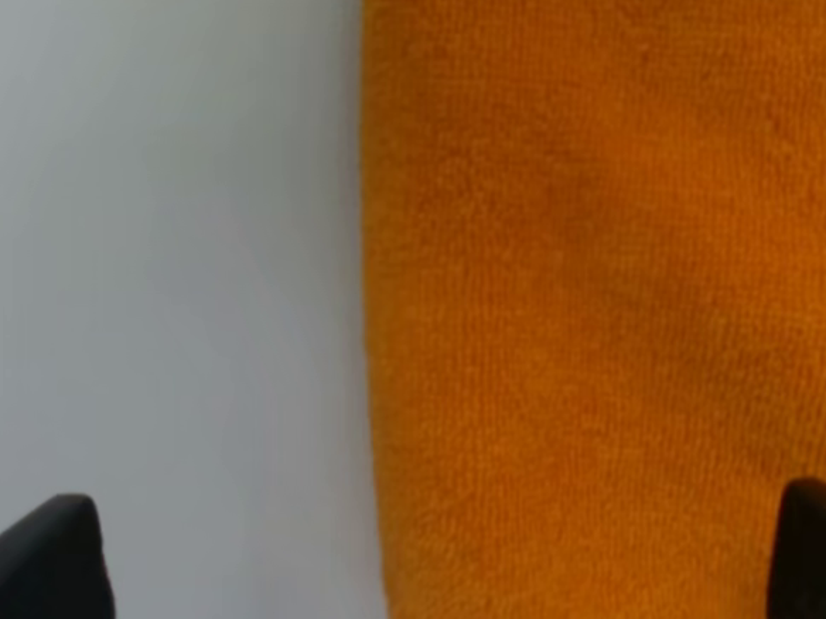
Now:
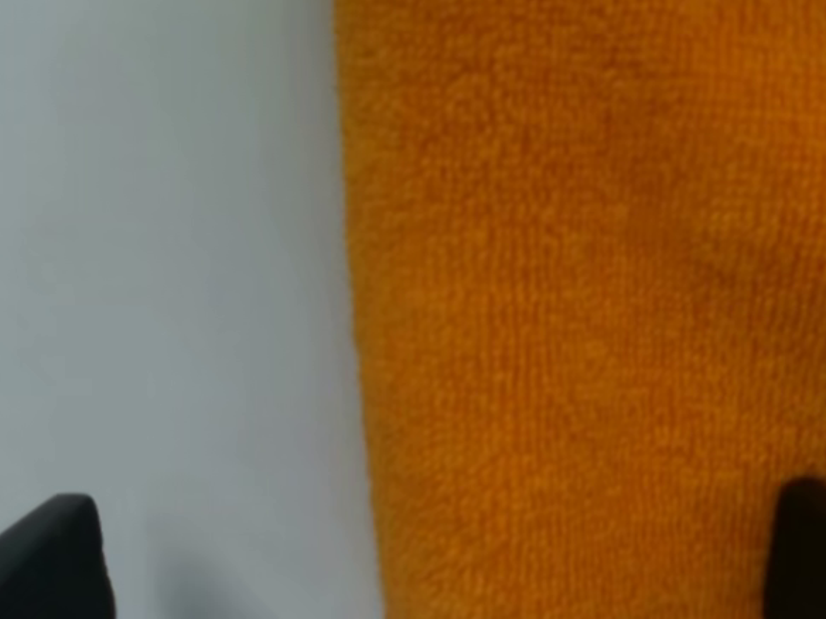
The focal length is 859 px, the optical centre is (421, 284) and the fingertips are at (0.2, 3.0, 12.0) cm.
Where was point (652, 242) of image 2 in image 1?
[581, 277]
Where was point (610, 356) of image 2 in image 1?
[550, 360]
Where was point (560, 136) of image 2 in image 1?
[516, 200]
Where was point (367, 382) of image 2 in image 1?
[372, 376]
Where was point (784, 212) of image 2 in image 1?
[670, 255]
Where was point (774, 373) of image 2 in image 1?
[669, 375]
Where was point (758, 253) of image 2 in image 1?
[654, 284]
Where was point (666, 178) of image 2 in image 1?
[589, 232]
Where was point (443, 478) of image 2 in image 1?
[426, 445]
